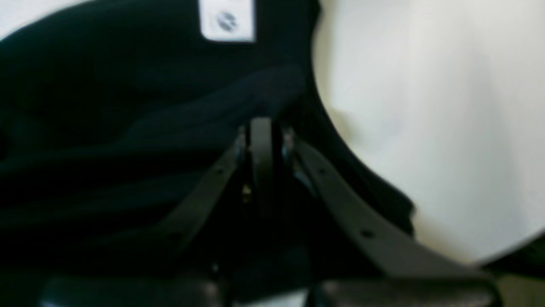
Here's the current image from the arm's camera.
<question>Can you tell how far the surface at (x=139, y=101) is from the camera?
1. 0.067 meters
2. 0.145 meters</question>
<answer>2</answer>
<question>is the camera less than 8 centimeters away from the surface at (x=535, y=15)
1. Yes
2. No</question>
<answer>2</answer>
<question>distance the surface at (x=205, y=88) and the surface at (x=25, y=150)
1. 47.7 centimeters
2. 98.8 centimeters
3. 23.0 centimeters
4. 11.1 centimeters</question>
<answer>4</answer>
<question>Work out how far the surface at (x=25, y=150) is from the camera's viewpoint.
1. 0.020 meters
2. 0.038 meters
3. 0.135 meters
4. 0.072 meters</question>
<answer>3</answer>
